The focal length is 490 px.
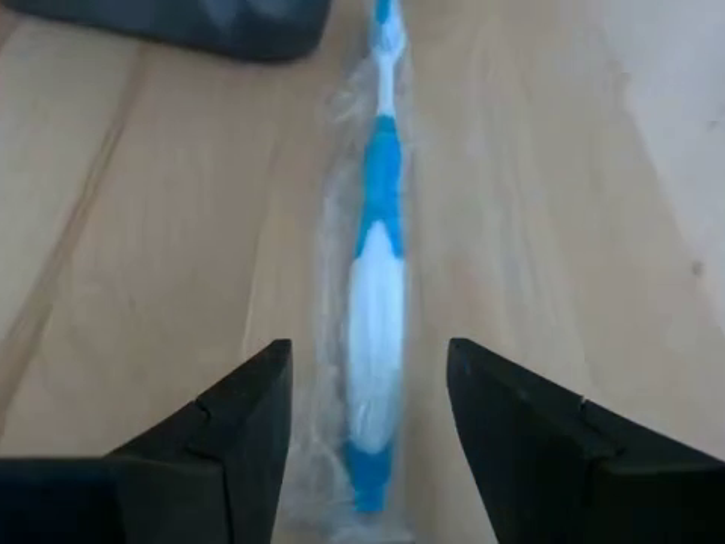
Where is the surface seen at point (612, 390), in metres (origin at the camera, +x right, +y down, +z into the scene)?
(0.067, 0.032, 0.136)

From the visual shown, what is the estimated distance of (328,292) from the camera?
13.1 cm

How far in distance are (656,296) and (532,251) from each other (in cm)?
4.1

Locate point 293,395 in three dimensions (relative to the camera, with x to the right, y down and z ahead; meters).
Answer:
(-0.016, 0.029, 0.114)

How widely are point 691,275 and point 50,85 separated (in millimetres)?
217

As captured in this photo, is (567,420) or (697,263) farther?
(697,263)

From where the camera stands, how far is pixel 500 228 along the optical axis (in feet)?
0.522

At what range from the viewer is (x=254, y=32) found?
16.6 centimetres

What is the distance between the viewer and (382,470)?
10.8 cm

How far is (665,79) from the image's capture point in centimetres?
23.7

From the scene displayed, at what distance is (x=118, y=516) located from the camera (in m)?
0.034

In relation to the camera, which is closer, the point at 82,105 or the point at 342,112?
the point at 82,105

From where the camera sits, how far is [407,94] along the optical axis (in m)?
0.186

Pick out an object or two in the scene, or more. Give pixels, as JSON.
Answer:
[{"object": "wrapped toothbrush", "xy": [373, 295]}]

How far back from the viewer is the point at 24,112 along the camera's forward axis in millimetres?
140

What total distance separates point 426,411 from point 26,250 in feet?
0.354

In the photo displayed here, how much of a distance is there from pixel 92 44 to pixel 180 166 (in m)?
0.066

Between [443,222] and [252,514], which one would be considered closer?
[252,514]
